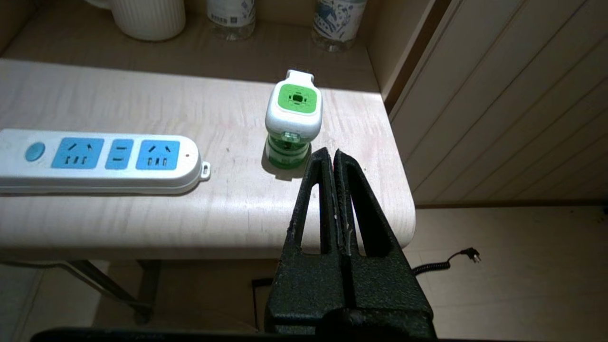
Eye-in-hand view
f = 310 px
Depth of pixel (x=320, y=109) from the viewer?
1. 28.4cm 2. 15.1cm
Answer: 1
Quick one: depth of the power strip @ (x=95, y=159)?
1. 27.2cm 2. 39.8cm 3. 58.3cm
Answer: 1
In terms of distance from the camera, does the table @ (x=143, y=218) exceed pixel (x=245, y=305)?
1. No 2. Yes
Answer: 1
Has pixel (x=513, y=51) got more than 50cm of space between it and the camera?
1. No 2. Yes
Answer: 2
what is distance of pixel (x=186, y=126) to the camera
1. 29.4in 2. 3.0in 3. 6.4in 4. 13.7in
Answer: 4
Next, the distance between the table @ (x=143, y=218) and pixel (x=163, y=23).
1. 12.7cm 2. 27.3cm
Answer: 2
